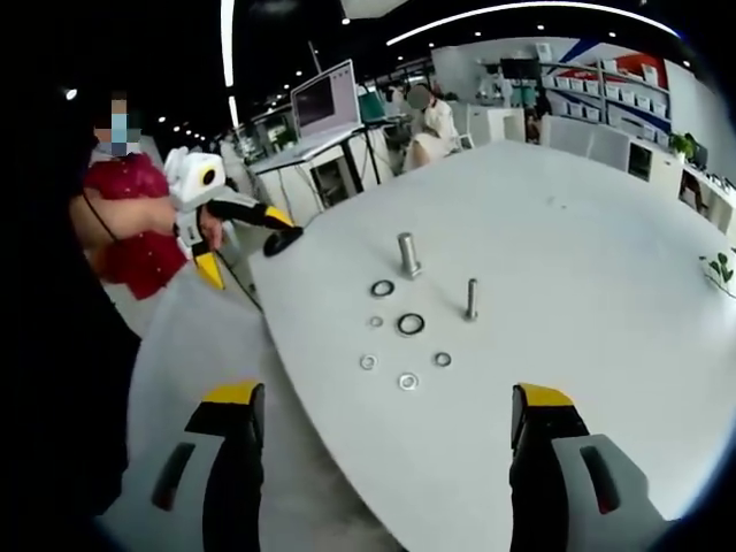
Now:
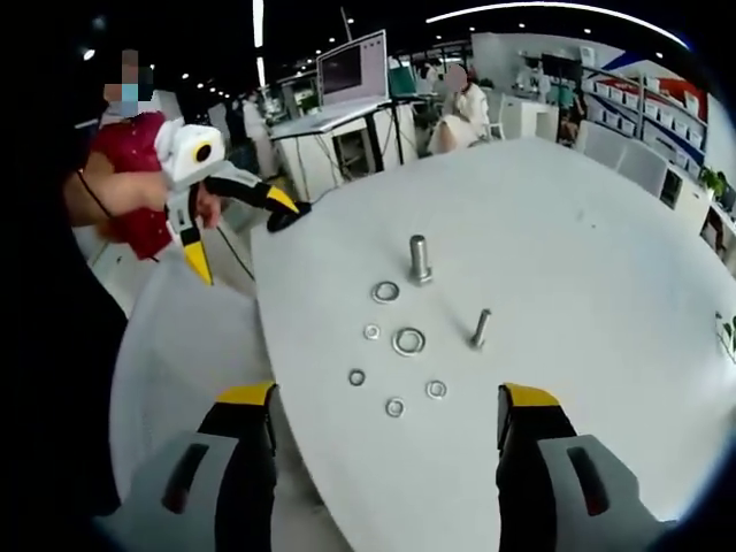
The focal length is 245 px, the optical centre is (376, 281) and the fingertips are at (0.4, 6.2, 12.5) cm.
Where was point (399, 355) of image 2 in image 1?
[402, 337]
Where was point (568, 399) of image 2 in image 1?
[565, 366]
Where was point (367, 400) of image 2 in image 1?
[379, 380]
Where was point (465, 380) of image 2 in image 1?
[466, 349]
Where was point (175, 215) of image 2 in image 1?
[185, 232]
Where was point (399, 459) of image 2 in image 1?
[417, 428]
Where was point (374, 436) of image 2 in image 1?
[390, 411]
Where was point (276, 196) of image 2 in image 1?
[274, 214]
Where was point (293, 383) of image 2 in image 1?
[308, 378]
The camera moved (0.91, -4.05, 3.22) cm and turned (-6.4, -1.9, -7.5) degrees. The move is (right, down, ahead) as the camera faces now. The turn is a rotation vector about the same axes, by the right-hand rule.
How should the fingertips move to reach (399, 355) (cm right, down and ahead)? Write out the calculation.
In image 1: (402, 337)
Lens distortion: small
With the camera's turn undone = (402, 337) rotated by (6.4, 1.9, 7.5) degrees = (404, 312)
Shift in y = 312 - 355 = -43 px
Pixels from centre = 312 - 281 = 31 px
Depth = (focal length × move down - pixels from centre × move ahead) / shift = (245 × (-4.05) - 31 × 3.22) / (-43) = (-992.25 - 99.82) / (-43) = -1092.07 / (-43) = 25.4 cm
Right of the camera ≈ 2.4 cm
Down from the camera ≈ 7.9 cm
From the fingertips = (right, down, depth) - fingertips = (2.4, 7.9, 25.4) - (0.4, 6.2, 12.5) = (2.0, 1.7, 12.9) cm
Between the fingers? no
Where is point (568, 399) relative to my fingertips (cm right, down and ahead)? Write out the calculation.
In image 1: (565, 366)
Lens distortion: too large to triangulate
Depth ≈ 16.8 cm
Right of the camera ≈ 19.5 cm
Down from the camera ≈ 12.0 cm
From the fingertips = (right, down, depth) - fingertips = (19.5, 12.0, 16.8) - (0.4, 6.2, 12.5) = (19.1, 5.8, 4.3) cm
Between the fingers? no
